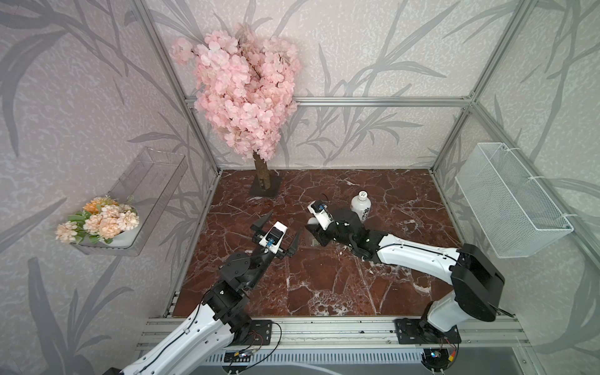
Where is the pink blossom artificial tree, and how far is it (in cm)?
(253, 109), 65.0 cm
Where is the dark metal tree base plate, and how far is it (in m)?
(256, 190), 1.136 m
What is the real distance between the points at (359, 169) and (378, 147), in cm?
15.4
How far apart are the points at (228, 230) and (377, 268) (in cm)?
64.1
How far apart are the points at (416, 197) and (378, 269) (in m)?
0.427
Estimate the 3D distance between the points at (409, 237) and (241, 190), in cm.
81.0
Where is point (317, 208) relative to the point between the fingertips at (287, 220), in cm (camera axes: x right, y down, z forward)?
8.8, -3.3, 0.9
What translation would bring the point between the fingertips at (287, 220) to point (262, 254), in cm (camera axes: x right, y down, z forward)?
-5.6, 7.6, -8.4
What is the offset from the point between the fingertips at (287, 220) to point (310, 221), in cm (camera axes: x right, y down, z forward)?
6.3, 1.8, 11.1
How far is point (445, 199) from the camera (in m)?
1.160
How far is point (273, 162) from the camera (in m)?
1.254
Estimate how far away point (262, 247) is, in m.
0.608
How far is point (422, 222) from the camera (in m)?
1.024
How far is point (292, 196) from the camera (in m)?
1.122
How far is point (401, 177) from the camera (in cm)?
119.9
